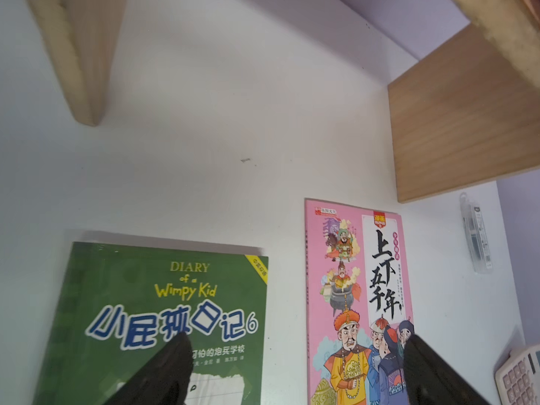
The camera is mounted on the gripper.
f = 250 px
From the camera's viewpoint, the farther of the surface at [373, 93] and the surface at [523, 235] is the surface at [523, 235].
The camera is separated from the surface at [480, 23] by 9.9 centimetres.
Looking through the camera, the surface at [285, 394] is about 23.3 centimetres away.
